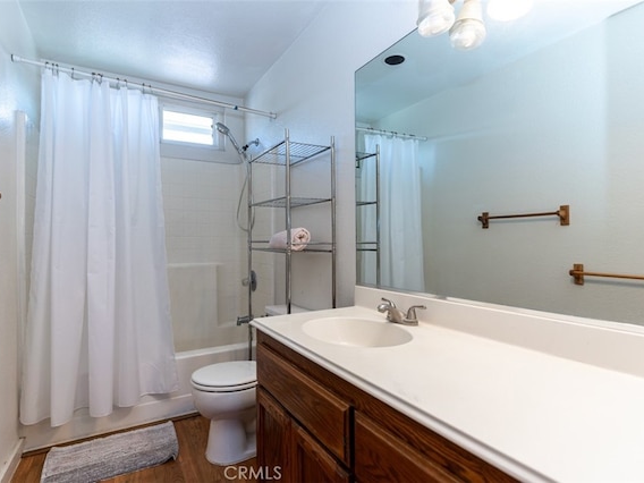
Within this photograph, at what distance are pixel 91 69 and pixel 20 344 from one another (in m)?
1.89

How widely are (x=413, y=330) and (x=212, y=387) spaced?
3.56 ft

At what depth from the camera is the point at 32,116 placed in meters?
1.90

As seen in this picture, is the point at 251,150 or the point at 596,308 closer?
the point at 596,308

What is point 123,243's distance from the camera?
1.88m

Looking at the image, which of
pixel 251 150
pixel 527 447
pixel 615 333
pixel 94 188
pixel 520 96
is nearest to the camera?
pixel 527 447

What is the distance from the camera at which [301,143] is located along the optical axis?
1.87m

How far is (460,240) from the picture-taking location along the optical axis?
117 cm

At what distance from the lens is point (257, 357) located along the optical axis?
4.14 ft

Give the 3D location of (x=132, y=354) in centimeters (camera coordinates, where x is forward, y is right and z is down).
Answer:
(188, -113, 67)

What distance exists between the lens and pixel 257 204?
206cm

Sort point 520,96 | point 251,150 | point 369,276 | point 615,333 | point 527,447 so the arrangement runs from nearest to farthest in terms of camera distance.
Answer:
point 527,447, point 615,333, point 520,96, point 369,276, point 251,150

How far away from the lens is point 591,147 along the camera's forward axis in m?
0.85

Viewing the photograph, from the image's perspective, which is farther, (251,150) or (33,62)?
(251,150)

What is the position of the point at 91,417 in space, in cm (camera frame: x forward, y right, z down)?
(183, -134, 102)

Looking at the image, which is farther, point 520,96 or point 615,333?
point 520,96

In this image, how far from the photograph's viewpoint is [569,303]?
869 millimetres

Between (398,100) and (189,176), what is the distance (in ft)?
6.29

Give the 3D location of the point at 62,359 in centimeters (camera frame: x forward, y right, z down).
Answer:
(168, -139, 63)

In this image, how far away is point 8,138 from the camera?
4.95 ft

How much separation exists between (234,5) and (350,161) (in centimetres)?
105

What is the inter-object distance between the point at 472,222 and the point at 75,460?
218 cm

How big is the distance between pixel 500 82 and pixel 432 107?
0.26 meters
